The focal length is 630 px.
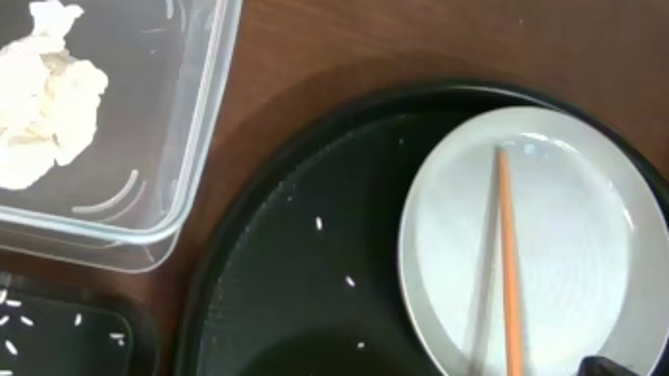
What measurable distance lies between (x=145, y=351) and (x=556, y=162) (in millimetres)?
279

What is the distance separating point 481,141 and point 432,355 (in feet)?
0.447

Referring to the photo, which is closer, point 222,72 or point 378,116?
point 222,72

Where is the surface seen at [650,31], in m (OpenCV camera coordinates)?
(0.232, -0.116, 0.483)

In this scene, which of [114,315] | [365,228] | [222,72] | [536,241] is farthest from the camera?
[536,241]

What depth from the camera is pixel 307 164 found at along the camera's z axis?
361mm

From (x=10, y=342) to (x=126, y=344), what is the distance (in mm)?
56

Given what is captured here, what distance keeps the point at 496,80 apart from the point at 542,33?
74 mm

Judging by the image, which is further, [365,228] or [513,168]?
[513,168]

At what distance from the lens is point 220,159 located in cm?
35.0

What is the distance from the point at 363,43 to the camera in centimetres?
39.7

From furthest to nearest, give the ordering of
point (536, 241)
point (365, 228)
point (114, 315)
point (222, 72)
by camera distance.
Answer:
point (536, 241), point (365, 228), point (114, 315), point (222, 72)

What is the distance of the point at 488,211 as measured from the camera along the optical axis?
1.302 ft

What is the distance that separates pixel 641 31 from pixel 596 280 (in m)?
0.195

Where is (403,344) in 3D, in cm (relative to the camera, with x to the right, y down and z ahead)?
(3.8, 8.9, 36.4)

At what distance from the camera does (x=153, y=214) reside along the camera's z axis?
32.4 centimetres

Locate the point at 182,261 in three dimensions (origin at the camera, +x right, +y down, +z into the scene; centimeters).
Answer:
(-8.2, 3.9, 33.1)

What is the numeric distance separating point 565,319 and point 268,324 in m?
0.188

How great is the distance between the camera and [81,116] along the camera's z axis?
0.291 meters

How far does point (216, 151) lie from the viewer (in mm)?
349

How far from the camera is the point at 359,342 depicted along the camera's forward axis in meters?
0.355

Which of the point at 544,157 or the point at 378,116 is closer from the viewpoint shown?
the point at 378,116

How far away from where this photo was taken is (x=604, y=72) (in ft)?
1.510
